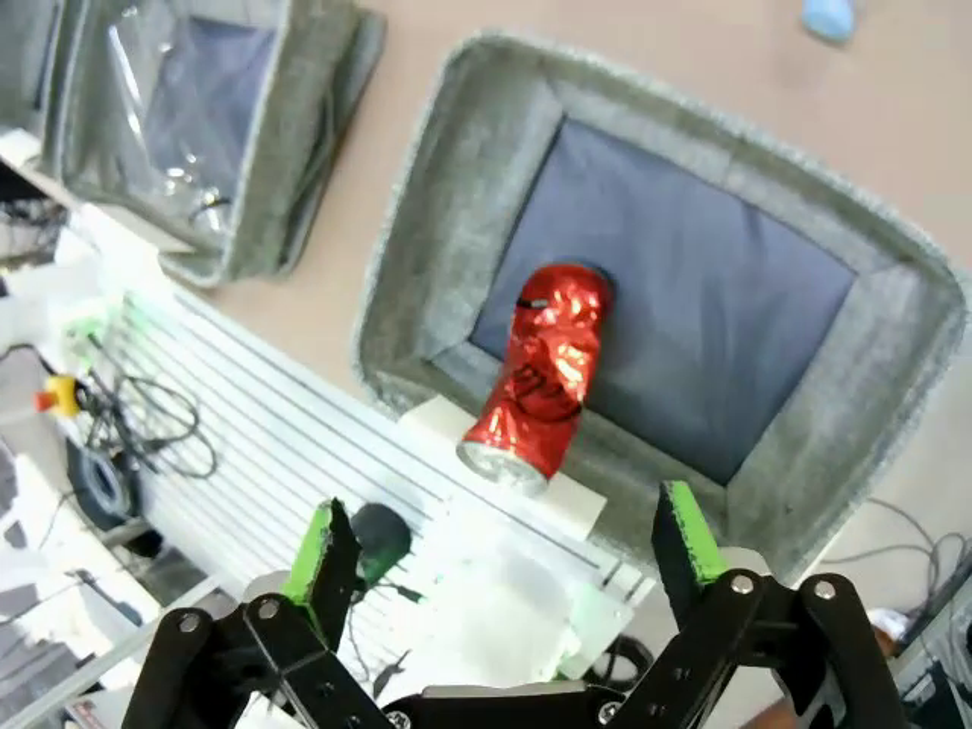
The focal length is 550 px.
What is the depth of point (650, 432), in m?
0.352
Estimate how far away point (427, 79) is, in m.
0.347
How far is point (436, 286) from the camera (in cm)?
35.4
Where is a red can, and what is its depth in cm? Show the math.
Pixel: (518, 441)
Edge pixels: (498, 481), (587, 268)
Size in the image = sqrt((587 - 498)^2 + (481 - 268)^2) = 231 px
Real size: about 13.1 cm
Distance from the camera = focal length * real size / size in the image = 550 * 13.1 / 231 = 31.2 cm
